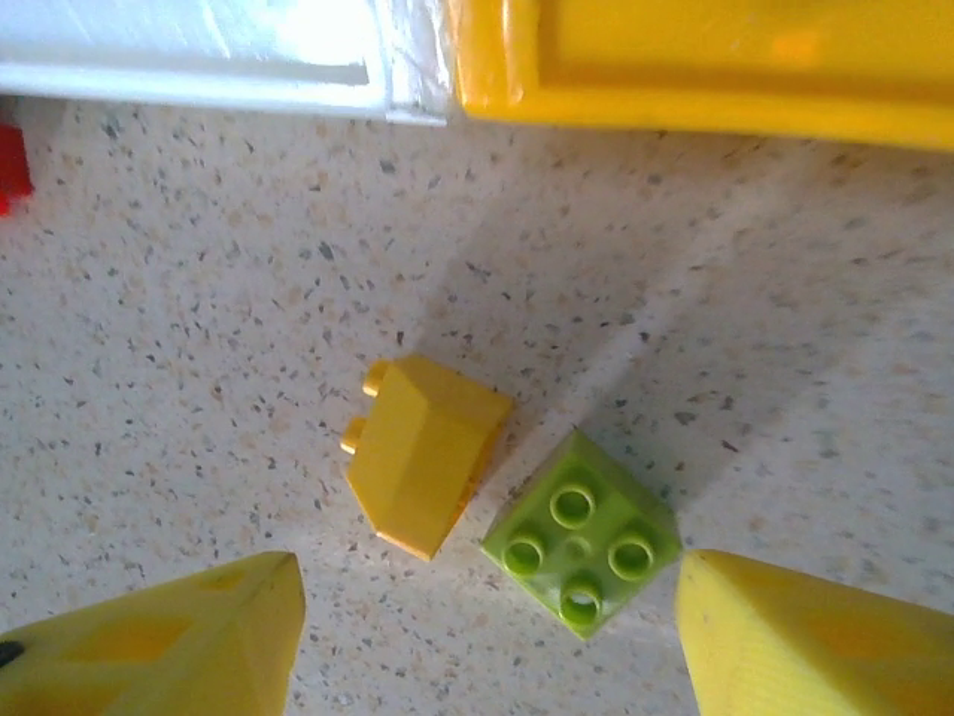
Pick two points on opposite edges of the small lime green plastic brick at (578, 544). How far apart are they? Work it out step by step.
Physical size ≈ 3.5 cm
Edge pixels: (531, 596), (637, 480)
Apparent size = √((637 − 531)² + (596 − 480)²) = 157 px
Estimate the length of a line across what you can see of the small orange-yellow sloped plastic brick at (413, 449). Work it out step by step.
Physical size ≈ 4.0 cm
Edge pixels: (375, 529), (451, 371)
Apparent size = √((451 − 375)² + (529 − 371)²) = 175 px
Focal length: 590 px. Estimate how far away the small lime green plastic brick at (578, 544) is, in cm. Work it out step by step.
Distance = focal length × physical size ÷ apparent size = 590 × 3.5 ÷ 157 = 13.2 cm
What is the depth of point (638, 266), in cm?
13.4
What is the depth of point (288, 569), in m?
0.087
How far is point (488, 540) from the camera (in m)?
0.131
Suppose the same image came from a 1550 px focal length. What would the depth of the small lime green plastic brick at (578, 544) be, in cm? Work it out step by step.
Distance = focal length × physical size ÷ apparent size = 1550 × 3.5 ÷ 157 = 34.6 cm
